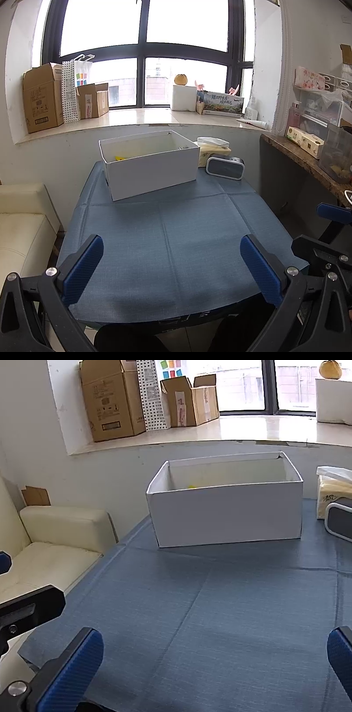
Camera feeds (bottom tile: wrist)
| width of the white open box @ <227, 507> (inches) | 11.0 |
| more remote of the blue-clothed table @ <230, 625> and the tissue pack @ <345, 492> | tissue pack |
